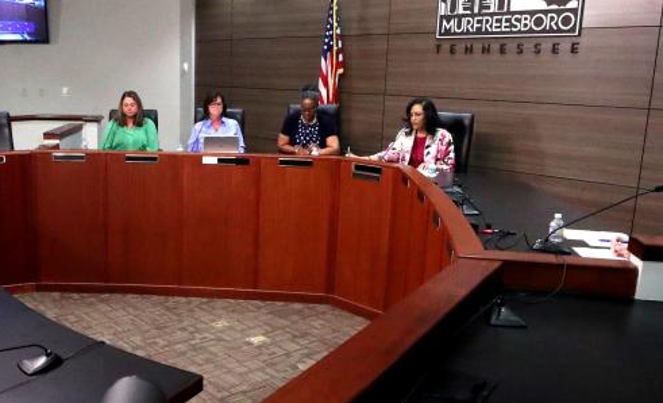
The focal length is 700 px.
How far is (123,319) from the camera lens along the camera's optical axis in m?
4.25

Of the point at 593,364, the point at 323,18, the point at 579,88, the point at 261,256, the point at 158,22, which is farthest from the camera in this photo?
the point at 158,22

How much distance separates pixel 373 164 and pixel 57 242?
7.28 ft

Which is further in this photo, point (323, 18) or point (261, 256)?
point (323, 18)

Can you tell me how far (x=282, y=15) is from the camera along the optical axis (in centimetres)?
765

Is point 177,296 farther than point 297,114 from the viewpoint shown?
No

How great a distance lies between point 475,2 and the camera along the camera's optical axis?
19.8 feet

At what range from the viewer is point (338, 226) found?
15.2ft

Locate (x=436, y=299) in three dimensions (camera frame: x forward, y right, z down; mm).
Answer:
(2052, 290, 280)

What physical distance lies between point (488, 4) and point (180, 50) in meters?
4.33

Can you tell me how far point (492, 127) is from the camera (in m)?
6.08

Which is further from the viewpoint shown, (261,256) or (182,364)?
(261,256)

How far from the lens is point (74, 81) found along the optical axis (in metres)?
8.99

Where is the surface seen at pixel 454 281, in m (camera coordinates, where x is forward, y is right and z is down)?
(2.24, 0.37, 0.25)

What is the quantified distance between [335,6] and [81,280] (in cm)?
379

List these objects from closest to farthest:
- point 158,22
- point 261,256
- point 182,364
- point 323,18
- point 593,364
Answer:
point 593,364 → point 182,364 → point 261,256 → point 323,18 → point 158,22

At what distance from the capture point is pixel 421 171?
4.70m

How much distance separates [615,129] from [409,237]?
2.14 metres

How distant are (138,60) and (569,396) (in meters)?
8.18

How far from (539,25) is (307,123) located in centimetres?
191

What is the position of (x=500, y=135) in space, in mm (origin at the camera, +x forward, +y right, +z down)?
(6043, 1330, -520)

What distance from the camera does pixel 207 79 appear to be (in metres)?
8.59

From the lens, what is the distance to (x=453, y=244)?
277cm
